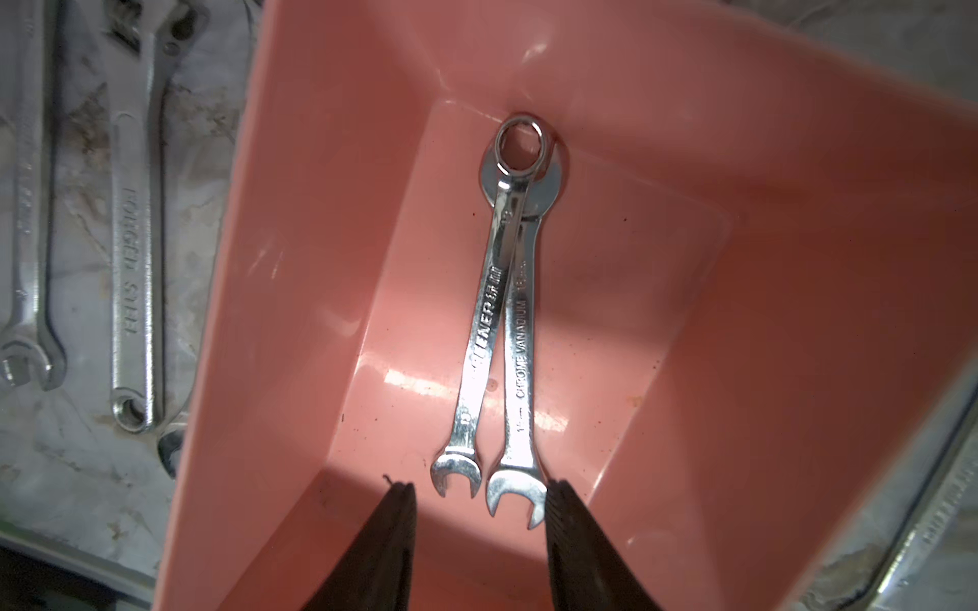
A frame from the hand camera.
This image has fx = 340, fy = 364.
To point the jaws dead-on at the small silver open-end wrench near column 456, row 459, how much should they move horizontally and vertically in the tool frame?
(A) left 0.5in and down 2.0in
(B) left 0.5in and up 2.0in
A
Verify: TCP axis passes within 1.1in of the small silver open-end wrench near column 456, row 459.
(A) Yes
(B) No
B
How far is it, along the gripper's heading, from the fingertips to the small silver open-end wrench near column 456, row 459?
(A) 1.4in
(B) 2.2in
B
